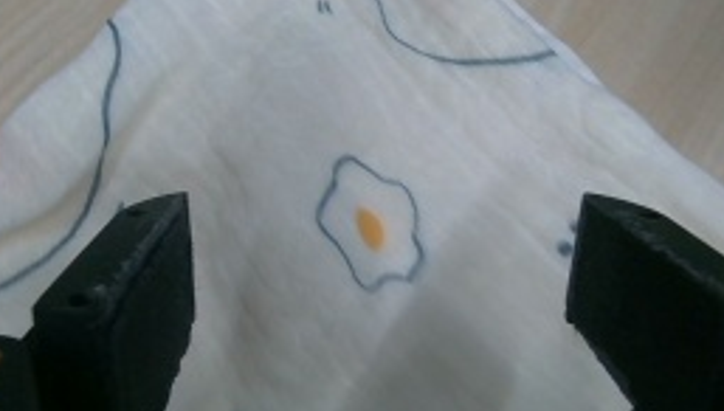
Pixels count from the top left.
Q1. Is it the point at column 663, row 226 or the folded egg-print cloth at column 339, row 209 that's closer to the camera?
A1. point at column 663, row 226

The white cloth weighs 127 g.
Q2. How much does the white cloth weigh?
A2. 127 g

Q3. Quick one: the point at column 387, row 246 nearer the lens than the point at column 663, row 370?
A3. No

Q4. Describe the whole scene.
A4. A white cloth with blue line drawings lies on a light wood-look surface, with a small fried-egg design near the middle. Two black gripper fingers reach in from the left and right edges, and a soft shadow falls across the cloth.

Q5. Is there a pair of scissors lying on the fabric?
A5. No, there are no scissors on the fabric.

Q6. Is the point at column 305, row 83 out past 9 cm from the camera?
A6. Yes

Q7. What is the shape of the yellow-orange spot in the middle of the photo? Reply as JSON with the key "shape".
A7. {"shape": "oval"}

